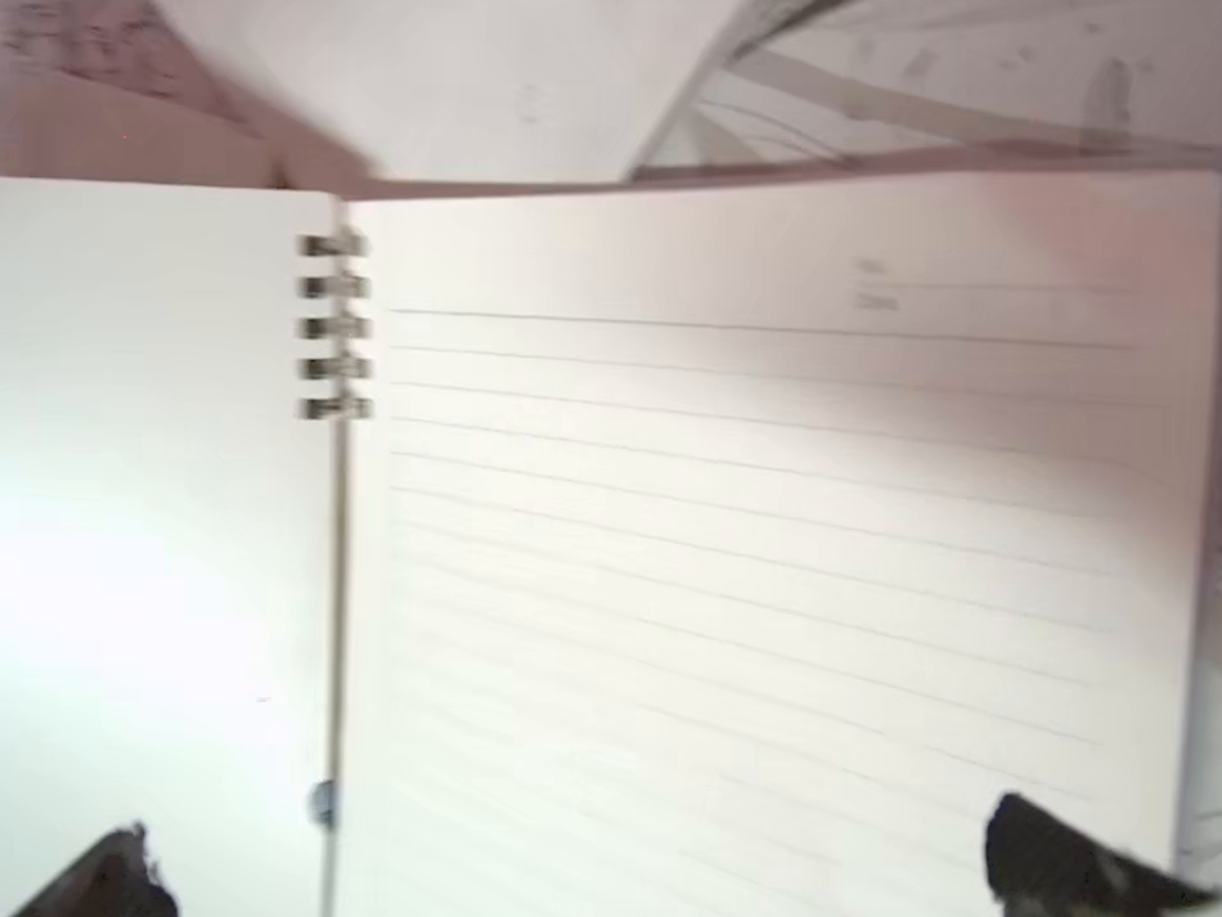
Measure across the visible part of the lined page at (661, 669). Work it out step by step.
Actual size ≈ 18.5 cm
Edge pixels: (350, 659), (1186, 688)
Size in pixels = sqrt((1186 - 350)^2 + (688 - 659)^2) = 837 px
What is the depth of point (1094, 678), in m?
0.141
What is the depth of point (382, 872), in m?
0.228
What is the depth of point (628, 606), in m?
0.188
